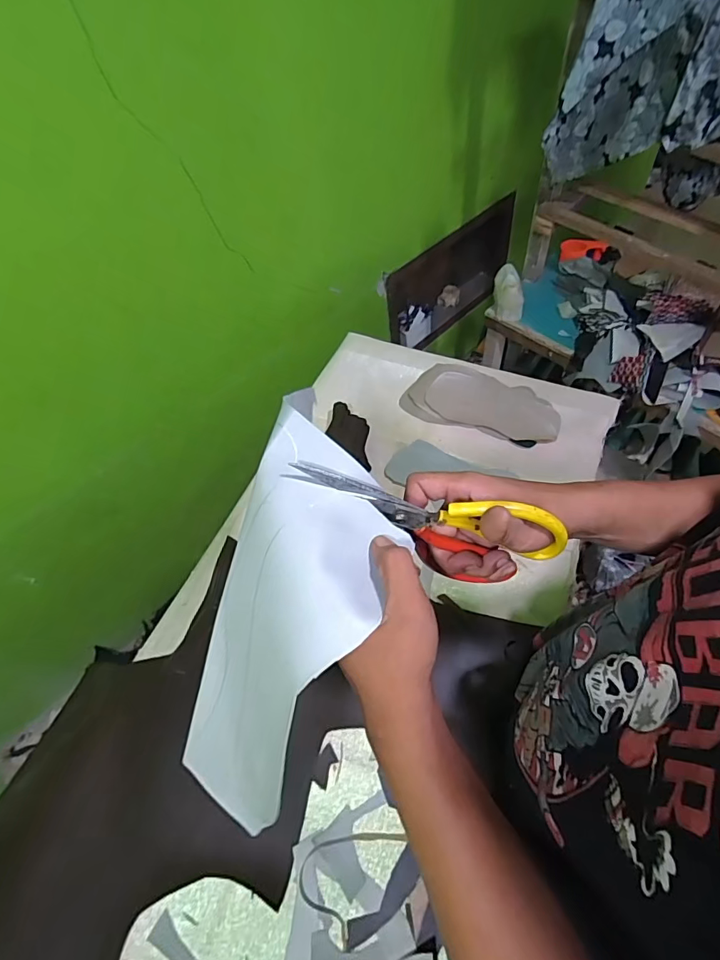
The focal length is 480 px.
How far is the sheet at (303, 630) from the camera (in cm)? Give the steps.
Edges: (354, 458), (218, 805)
Real span ~ 24.8 cm
Span in pixels = sqrt((354 - 218)**2 + (805 - 458)**2) = 373 px
Distance = focal length * real span / span in pixels = 480 * 24.8 / 373 = 31.9 cm
